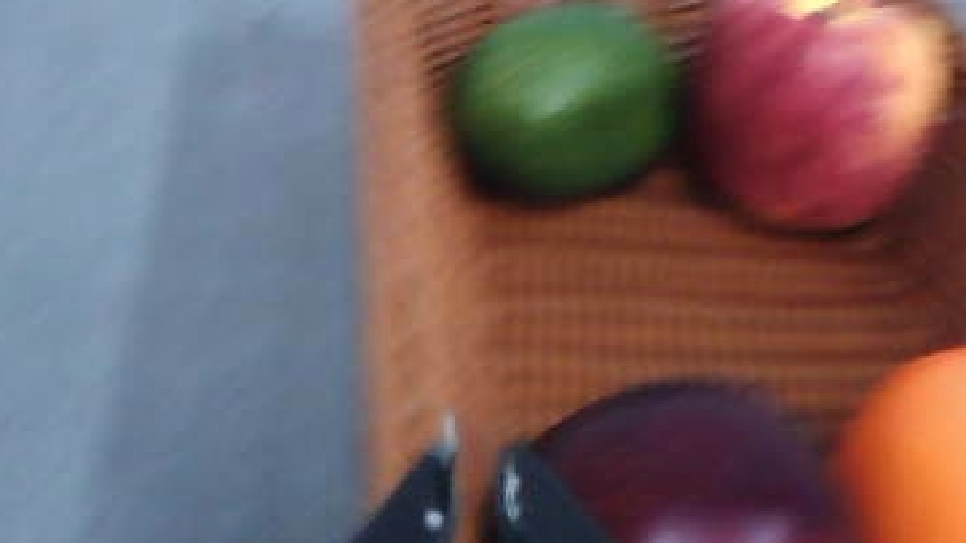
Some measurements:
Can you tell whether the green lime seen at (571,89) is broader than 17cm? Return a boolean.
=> False
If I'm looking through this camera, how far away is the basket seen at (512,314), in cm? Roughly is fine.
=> Around 33cm.
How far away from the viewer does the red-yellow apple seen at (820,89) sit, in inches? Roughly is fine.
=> Roughly 13in from the viewpoint.
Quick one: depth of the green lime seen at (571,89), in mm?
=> Roughly 341mm.
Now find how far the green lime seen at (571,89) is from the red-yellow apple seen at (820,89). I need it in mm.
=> About 69mm, straight-line.
